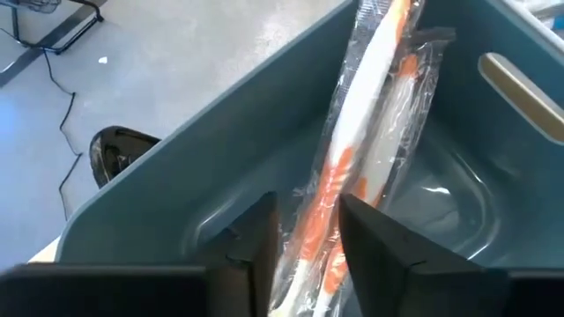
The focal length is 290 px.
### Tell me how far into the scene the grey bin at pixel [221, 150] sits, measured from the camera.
142 millimetres.

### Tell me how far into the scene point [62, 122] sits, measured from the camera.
1235 millimetres.

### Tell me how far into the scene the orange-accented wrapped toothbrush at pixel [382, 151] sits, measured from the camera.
130 millimetres.

